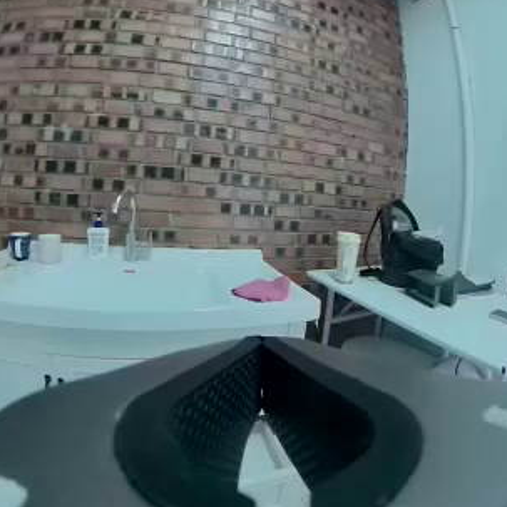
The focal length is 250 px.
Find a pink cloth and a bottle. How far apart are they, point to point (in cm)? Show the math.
Pink cloth: pixel (261, 290), depth ≈ 68.4 cm
Bottle: pixel (97, 240), depth ≈ 79.1 cm
Difference across the image ≈ 58.5 cm
Depth difference = 79.1 - 68.4 = 10.7 cm
Distance = √(difference across the image² + depth difference²) = √(58.5² + 10.7²) = 59.5 cm
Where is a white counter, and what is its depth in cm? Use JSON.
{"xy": [112, 290], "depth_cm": 56.8}
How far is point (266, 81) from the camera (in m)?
1.028
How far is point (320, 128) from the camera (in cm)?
113.2
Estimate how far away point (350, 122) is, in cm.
118.8
